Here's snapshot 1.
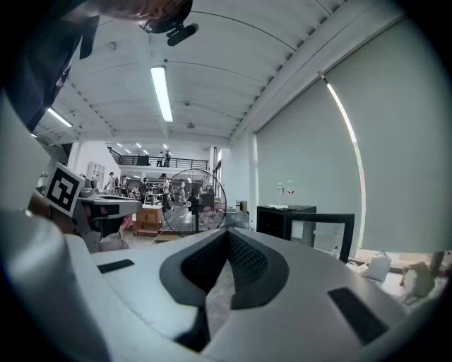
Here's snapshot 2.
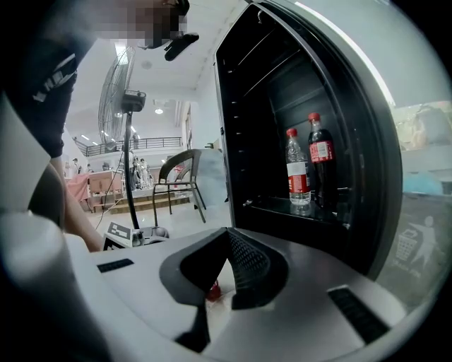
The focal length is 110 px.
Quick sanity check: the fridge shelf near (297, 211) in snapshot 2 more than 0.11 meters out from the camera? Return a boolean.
True
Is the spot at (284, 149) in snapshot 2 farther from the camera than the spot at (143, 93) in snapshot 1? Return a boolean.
False
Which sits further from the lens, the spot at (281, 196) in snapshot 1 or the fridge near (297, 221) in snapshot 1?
The spot at (281, 196) in snapshot 1.
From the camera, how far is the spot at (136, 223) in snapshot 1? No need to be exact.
Around 2.2 meters.
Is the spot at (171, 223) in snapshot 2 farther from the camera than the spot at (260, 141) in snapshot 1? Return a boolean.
False
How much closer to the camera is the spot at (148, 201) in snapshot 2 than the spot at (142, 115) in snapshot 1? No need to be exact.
0.4 meters.
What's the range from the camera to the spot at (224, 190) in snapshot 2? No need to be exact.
Around 1.7 meters.
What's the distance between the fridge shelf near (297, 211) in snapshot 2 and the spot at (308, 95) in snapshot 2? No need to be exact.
Around 0.5 meters.
